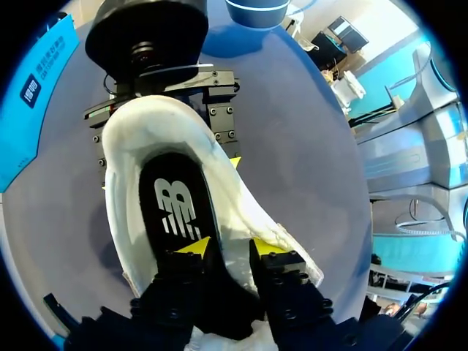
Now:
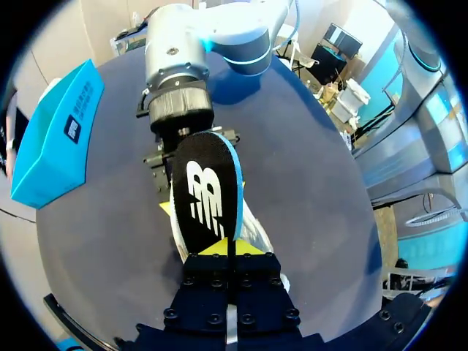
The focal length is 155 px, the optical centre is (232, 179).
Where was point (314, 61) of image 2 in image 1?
[314, 46]
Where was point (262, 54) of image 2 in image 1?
[280, 6]
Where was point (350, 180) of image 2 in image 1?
[353, 173]
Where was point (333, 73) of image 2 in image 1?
[331, 62]
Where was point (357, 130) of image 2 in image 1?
[350, 121]
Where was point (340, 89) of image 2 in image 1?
[334, 79]
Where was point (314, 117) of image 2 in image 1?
[321, 94]
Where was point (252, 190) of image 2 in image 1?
[245, 171]
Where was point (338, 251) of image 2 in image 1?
[334, 253]
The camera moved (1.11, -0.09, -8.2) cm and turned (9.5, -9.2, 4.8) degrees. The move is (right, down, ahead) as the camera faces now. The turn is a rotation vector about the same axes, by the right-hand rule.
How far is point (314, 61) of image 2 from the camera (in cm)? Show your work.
Match in image 1: (314, 46)
Lens distortion: too large to triangulate
Depth: about 115.5 cm
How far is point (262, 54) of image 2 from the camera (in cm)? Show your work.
Match in image 1: (280, 6)
Lens distortion: too large to triangulate
Depth: about 21.1 cm
